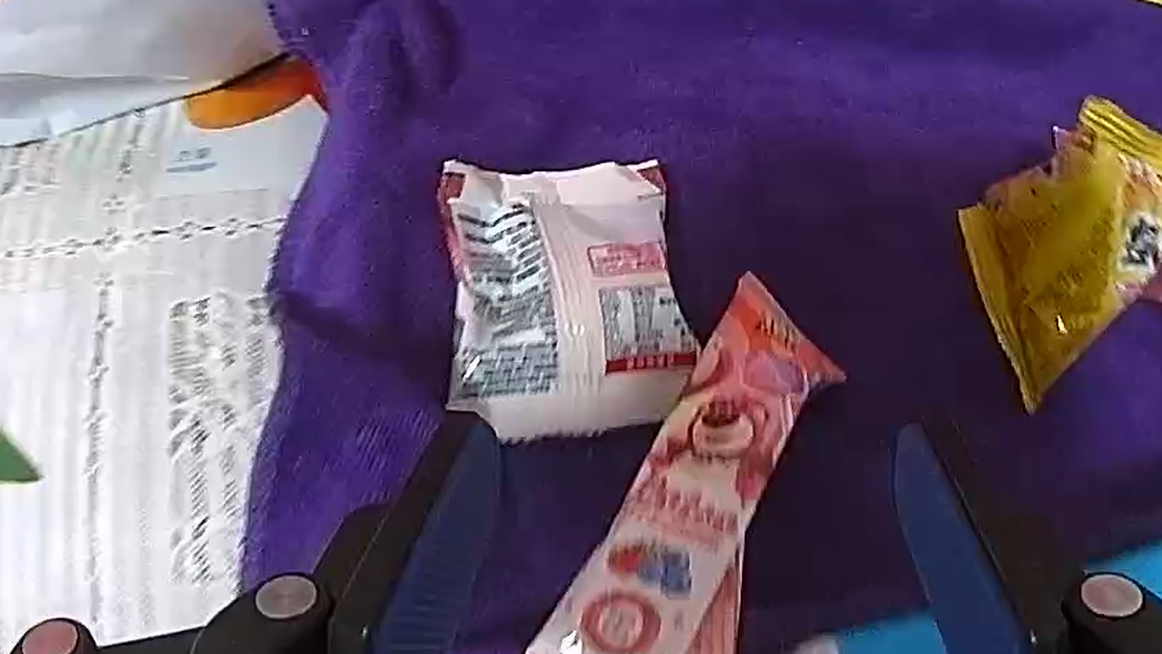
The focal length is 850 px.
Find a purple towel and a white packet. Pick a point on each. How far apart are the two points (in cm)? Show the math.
Purple towel: pixel (822, 118), depth: about 28.4 cm
White packet: pixel (576, 336), depth: about 20.3 cm
Offset in the image plane: about 9.5 cm
Depth offset = 28.4 - 20.3 = 8.1 cm
Distance = sqrt(offset in the image plane^2 + depth offset^2) = sqrt(9.5^2 + 8.1^2) = 12.5 cm
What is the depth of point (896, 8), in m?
0.29
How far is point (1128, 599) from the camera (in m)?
0.07
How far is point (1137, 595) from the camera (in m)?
0.07
